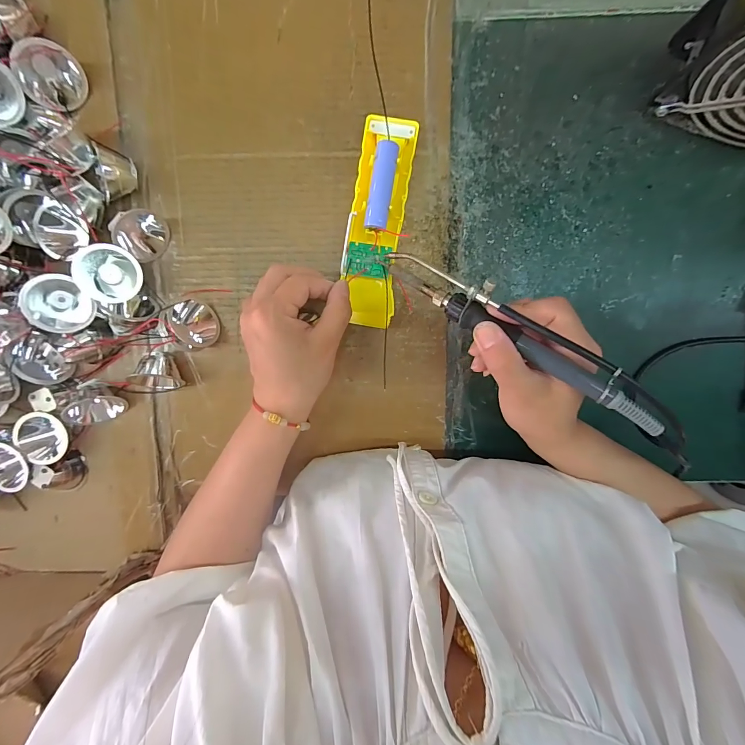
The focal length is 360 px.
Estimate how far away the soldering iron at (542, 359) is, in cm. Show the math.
Opposite edges: (385, 257), (689, 465)
Actual span parallel to the image plane ≈ 23.3 cm
Apparent span = √((689 - 385)² + (465 - 257)²) = 368 px
Distance = focal length × actual span / apparent span = 360 × 23.3 / 368 = 22.8 cm
